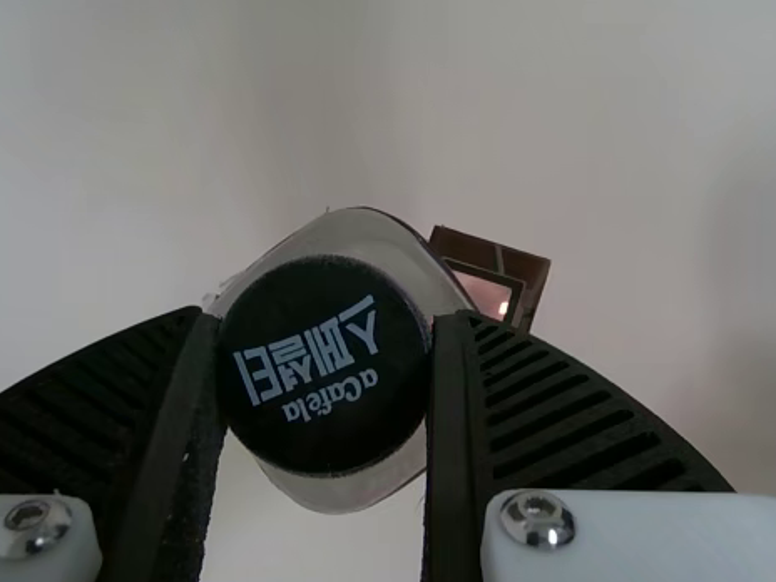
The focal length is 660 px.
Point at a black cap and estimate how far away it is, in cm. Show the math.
Pixel: (323, 343)
Endpoints: (323, 256), (323, 475)
Size in pixels = 475 - 256 = 219 px
True size ≈ 3.9 cm
Distance = focal length × true size / size in pixels = 660 × 3.9 / 219 = 11.8 cm
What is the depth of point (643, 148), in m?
0.32
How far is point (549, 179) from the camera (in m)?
0.32
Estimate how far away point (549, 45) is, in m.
0.33
